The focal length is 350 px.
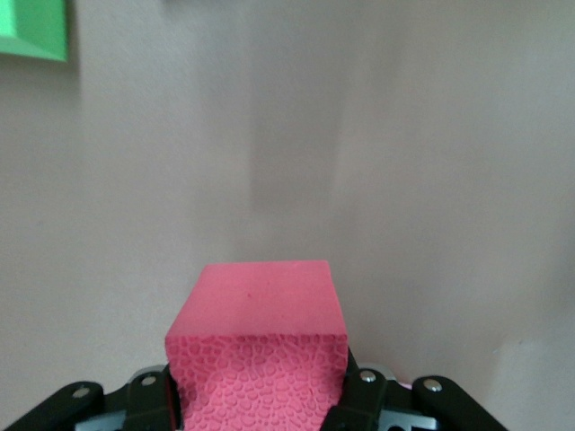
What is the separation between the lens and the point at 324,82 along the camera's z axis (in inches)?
10.38

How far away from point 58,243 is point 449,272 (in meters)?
0.329

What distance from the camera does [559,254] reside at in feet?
1.116

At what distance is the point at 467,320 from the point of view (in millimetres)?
339

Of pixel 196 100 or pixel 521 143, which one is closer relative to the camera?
pixel 196 100

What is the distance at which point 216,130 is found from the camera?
258mm

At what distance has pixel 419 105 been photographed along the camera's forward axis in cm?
28.1

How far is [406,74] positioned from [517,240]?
0.192 m

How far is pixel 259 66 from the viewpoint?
0.253 m

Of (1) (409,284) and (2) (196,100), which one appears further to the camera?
(1) (409,284)

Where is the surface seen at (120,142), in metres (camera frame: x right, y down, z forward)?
(-0.121, -0.054, 0.248)

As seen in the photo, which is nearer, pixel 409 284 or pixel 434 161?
pixel 434 161

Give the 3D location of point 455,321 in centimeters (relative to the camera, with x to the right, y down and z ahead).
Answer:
(16.1, 10.2, 33.7)

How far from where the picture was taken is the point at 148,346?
28.6cm

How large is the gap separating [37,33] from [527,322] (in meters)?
0.470

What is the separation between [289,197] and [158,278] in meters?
0.123

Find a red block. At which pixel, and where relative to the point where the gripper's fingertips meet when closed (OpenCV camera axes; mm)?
(258, 345), offset (1, -21, -58)

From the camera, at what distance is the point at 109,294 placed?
271mm
